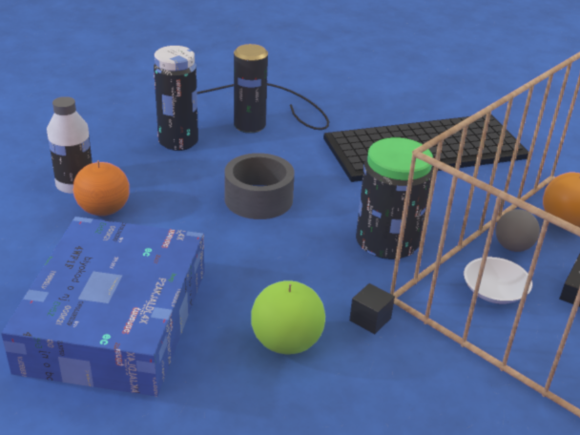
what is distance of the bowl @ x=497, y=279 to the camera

40.4 in

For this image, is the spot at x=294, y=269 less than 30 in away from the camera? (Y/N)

N

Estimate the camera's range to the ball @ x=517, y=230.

41.1 in

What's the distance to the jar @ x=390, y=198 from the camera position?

39.1 in

